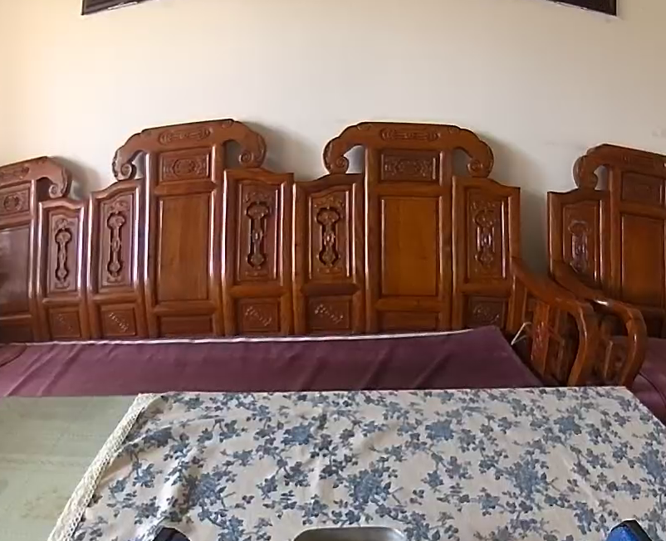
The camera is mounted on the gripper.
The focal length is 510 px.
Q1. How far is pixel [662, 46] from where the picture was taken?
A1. 1.46 metres

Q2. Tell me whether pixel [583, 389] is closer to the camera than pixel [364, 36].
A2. Yes

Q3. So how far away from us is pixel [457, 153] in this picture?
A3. 1.57 metres

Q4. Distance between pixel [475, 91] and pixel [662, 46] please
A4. 0.76 metres

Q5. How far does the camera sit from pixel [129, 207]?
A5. 1.62 metres

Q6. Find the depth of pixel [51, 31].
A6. 1.55 metres

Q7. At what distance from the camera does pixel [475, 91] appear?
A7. 1.56 metres

